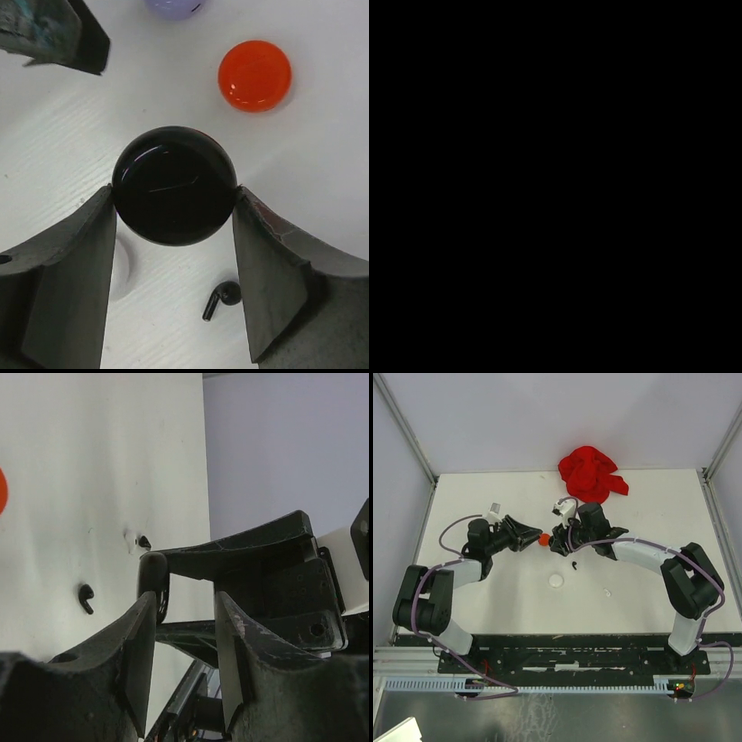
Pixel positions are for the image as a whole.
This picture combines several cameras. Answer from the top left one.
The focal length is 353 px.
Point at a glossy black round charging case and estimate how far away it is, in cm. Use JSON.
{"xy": [174, 172], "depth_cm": 12.8}
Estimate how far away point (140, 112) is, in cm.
26.2
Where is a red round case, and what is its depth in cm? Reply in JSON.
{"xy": [255, 76], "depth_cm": 23.0}
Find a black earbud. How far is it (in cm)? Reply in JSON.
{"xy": [221, 299], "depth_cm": 22.7}
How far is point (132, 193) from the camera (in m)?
0.132
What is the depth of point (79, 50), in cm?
9.8
